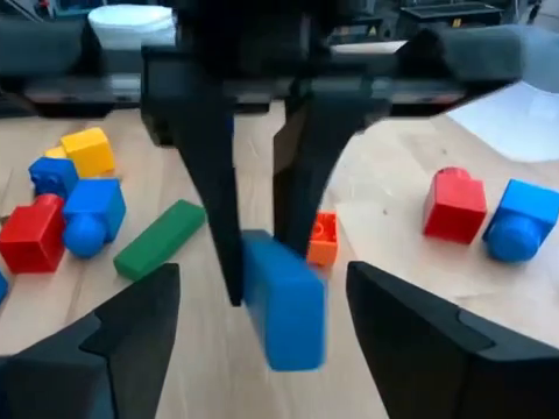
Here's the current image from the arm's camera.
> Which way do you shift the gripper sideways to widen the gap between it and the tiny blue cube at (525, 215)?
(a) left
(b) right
a
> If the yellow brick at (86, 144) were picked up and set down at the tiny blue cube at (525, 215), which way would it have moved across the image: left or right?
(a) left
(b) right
b
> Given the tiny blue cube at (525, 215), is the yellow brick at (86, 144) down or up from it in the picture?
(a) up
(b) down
a
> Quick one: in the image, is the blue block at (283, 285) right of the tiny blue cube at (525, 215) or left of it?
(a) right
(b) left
b
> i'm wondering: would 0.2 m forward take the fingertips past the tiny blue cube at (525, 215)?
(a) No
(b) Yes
b
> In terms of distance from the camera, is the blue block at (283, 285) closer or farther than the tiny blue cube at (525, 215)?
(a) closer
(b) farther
a
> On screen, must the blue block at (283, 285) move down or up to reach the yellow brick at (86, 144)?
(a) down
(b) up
b
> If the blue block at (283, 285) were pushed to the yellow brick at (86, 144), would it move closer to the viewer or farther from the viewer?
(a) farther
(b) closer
a
